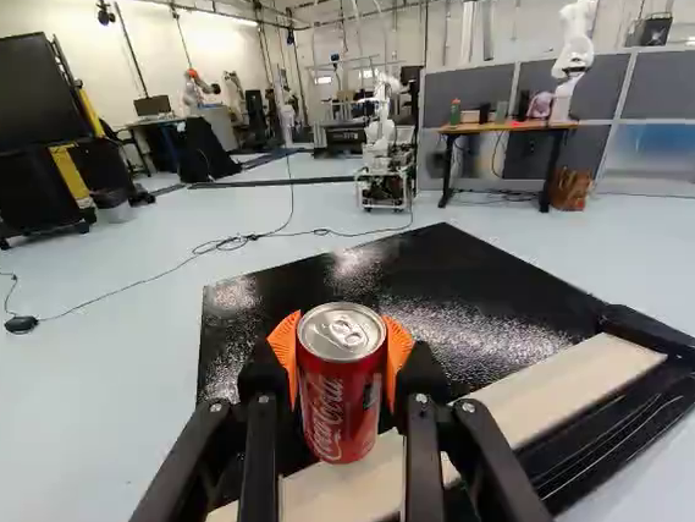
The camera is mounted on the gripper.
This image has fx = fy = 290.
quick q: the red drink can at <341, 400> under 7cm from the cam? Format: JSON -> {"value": false}
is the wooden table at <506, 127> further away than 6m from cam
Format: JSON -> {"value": false}
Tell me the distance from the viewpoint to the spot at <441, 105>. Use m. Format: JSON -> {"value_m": 3.091}
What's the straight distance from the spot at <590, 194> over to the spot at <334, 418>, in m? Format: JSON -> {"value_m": 3.794}
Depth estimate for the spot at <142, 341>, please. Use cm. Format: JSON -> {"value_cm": 155.1}
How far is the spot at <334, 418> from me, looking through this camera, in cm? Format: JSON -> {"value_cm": 17.2}
